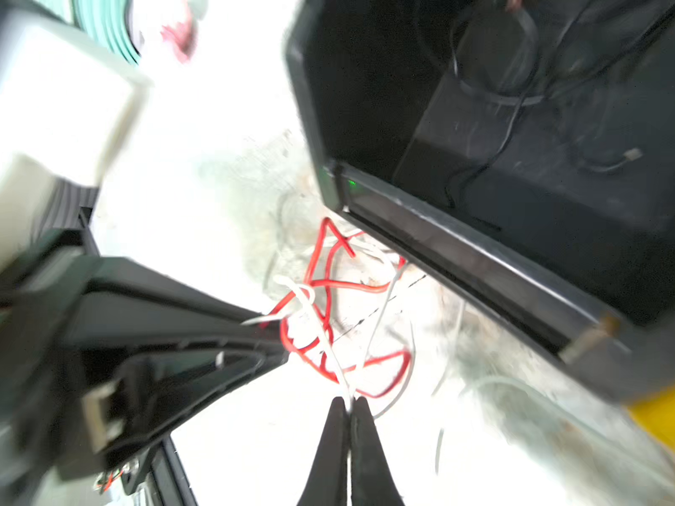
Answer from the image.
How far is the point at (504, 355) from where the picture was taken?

Close to 11.3 cm.

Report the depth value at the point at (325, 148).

Approximately 10.5 cm.

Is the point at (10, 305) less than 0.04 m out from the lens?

no

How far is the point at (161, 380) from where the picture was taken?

It's roughly 13.3 cm from the lens.

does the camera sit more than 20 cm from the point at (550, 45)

no

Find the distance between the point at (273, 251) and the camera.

Depth: 19.8 cm.

